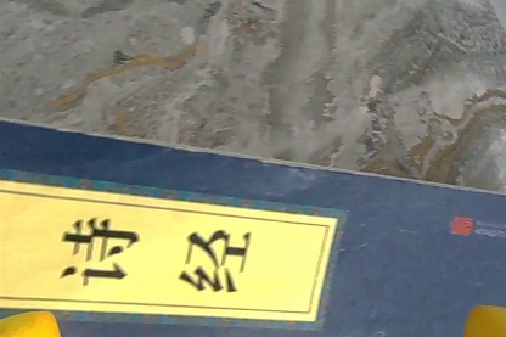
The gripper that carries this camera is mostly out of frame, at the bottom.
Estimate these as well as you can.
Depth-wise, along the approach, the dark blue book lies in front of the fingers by 3 cm.
